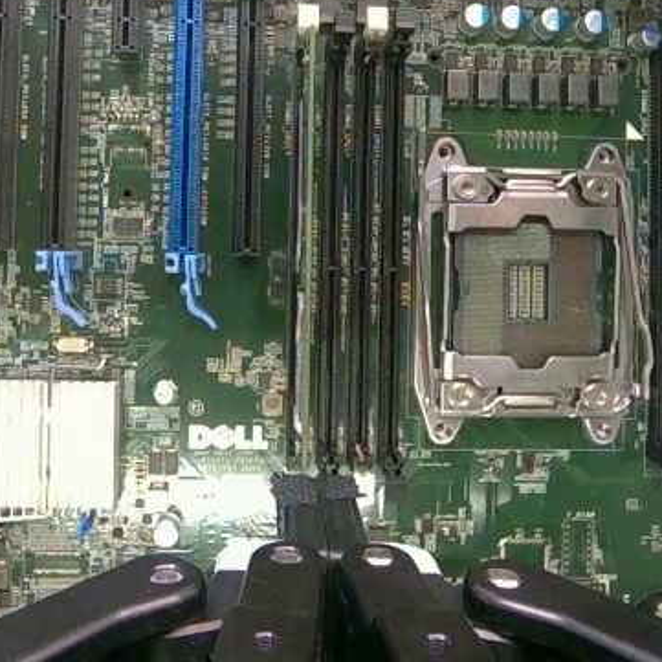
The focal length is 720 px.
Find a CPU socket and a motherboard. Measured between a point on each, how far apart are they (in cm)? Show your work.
CPU socket: at (529, 331), depth ≈ 24.4 cm
Motherboard: at (308, 167), depth ≈ 24.1 cm
Difference in the image plane ≈ 9.3 cm
Depth difference = 24.4 − 24.1 = 0.3 cm
Straight-line distance = √(difference in the image plane² + depth difference²) = √(9.3² + 0.3²) = 9.3 cm
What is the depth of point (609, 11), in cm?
25.2
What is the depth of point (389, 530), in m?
0.24
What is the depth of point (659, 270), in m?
0.25
